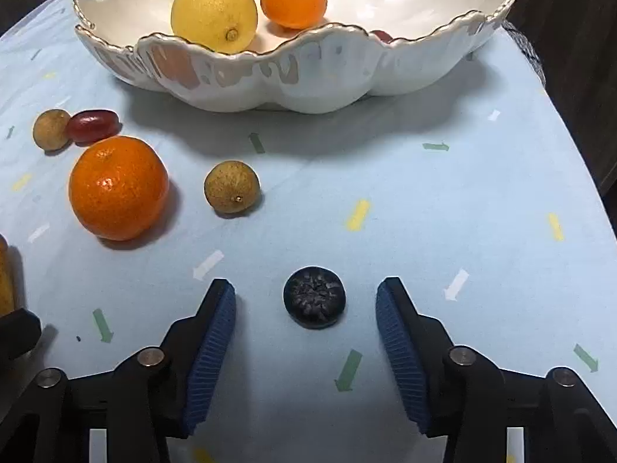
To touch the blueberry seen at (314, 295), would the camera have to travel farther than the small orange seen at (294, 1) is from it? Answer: no
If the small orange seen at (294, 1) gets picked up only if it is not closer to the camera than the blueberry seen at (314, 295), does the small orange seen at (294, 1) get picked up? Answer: yes
